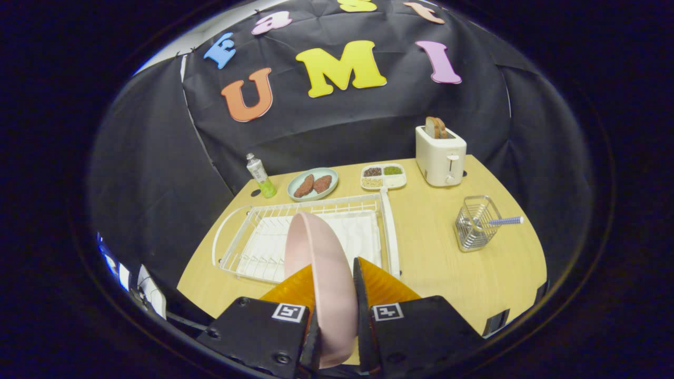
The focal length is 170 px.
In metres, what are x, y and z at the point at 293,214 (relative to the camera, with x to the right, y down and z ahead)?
(-0.162, 0.080, 0.542)

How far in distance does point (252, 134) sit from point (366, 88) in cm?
65.0

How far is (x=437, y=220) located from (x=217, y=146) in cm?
122.4

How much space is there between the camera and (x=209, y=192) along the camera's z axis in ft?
2.757

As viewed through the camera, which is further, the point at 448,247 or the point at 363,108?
the point at 363,108

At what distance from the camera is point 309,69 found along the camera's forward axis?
0.558 metres

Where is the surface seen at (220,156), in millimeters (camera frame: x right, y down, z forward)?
(-800, -279, 884)

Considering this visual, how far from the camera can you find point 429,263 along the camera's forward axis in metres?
0.297

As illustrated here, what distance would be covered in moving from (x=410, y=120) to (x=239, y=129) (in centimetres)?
90.7

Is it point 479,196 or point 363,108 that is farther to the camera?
point 363,108

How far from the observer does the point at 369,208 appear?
1.626 feet

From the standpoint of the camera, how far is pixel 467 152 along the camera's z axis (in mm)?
709

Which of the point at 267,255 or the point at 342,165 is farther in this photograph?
the point at 342,165

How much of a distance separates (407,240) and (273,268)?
339mm

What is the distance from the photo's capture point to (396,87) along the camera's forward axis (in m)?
0.581

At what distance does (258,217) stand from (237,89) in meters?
0.789

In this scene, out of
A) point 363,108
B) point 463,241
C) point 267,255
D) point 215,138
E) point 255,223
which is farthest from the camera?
point 215,138

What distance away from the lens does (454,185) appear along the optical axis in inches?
19.73

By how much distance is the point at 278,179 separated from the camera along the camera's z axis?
0.850 meters

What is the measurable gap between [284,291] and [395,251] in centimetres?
21.9

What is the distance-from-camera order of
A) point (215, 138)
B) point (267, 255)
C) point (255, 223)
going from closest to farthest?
point (267, 255)
point (255, 223)
point (215, 138)

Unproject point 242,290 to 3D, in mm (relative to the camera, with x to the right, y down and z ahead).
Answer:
(-258, 291, 308)

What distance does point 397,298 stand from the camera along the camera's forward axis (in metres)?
0.077
